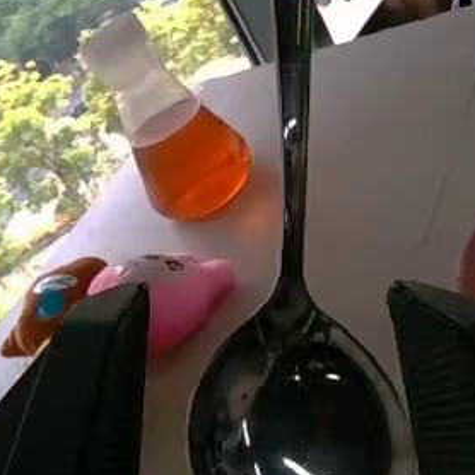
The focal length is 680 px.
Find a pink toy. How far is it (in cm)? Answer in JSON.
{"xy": [187, 287], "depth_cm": 42.8}
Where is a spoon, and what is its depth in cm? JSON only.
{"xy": [299, 453], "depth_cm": 10.4}
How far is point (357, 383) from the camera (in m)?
0.108
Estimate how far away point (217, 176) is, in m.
0.543
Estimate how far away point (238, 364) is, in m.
0.114
